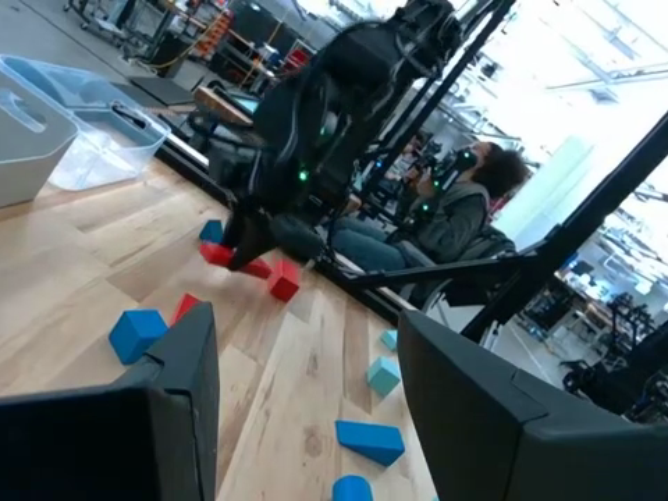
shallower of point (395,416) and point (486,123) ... point (395,416)
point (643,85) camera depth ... 3.82 metres
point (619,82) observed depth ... 3.91 metres
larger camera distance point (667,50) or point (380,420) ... point (667,50)
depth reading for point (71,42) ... 3.86 metres
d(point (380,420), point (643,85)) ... 4.40 metres
